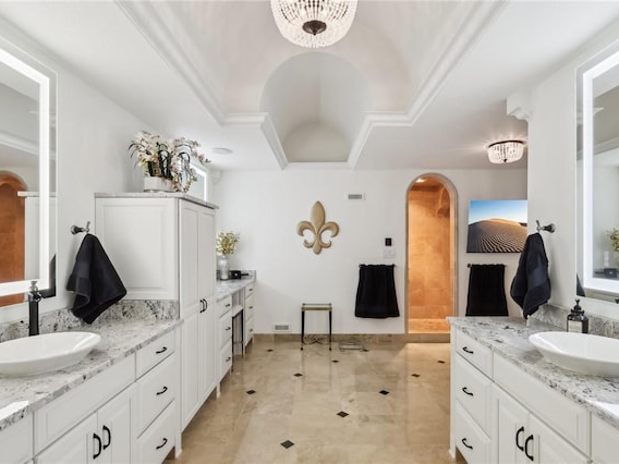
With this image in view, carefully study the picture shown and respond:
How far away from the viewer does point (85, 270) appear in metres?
1.94

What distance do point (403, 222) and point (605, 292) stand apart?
3.01 m

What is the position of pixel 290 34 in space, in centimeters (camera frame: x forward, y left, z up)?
(172, 10, 101)

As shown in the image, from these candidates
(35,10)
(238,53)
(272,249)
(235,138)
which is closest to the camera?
(35,10)

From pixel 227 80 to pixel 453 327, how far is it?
2.56m

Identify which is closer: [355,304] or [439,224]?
[355,304]

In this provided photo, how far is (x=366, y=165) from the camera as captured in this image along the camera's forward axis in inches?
170

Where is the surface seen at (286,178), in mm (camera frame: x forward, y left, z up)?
(4648, 320, 747)

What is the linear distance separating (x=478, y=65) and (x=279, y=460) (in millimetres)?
2661

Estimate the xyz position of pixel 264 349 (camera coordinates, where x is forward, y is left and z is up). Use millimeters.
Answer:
(4310, 576, -1503)

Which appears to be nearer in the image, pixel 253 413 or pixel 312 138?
pixel 253 413

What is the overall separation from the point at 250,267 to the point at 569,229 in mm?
3668

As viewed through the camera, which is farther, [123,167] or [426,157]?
[426,157]

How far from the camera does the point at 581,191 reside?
68.6 inches

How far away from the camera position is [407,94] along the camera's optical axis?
276 centimetres

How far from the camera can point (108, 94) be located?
2.31 meters

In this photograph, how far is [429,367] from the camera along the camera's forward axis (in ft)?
12.1

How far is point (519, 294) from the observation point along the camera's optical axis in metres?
2.00

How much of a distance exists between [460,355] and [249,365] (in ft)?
7.95

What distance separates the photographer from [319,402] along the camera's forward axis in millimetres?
2893

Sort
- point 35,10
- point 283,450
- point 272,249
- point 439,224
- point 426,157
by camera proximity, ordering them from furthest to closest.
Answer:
point 439,224 → point 272,249 → point 426,157 → point 283,450 → point 35,10

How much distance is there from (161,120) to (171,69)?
36.0 inches

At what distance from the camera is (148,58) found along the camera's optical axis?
6.01 ft
